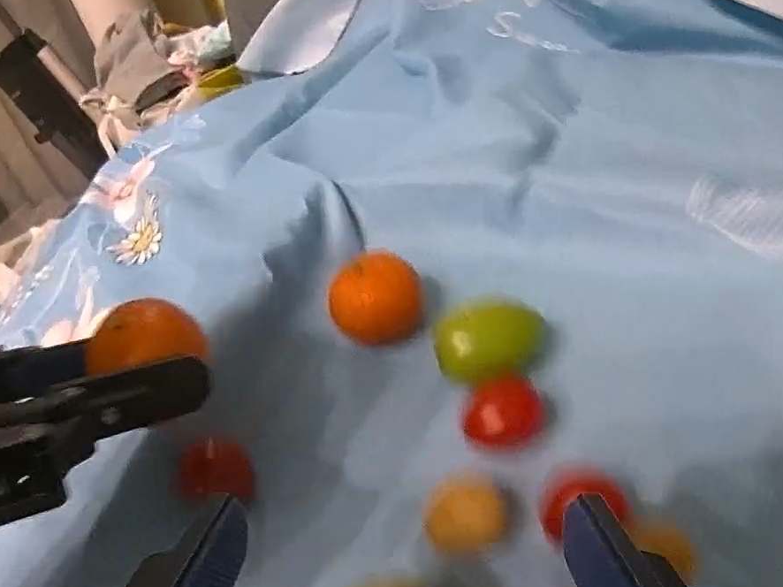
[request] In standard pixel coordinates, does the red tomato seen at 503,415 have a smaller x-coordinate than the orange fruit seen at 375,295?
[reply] No.
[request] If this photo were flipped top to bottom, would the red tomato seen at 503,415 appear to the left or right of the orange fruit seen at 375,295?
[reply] Right.
